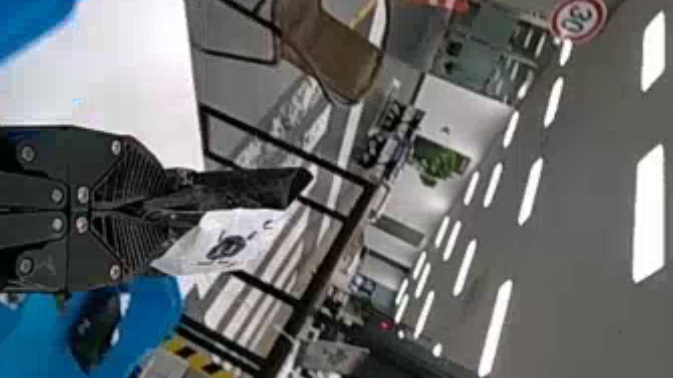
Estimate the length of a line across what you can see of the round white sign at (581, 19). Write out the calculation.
Physical span ~ 43.6 cm
Edge pixels: (564, 2), (595, 34)
Span in the image = sqrt((595 - 564)**2 + (34 - 2)**2) = 45 px
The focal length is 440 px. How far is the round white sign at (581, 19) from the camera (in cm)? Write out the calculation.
Distance from the camera = focal length * physical span / span in the image = 440 * 43.6 / 45 = 426.3 cm
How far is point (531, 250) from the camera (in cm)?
526.3
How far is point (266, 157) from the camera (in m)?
3.397
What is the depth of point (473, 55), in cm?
922.7
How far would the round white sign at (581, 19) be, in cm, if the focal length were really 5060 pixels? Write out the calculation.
Distance from the camera = focal length * physical span / span in the image = 5060 * 43.6 / 45 = 4902.6 cm
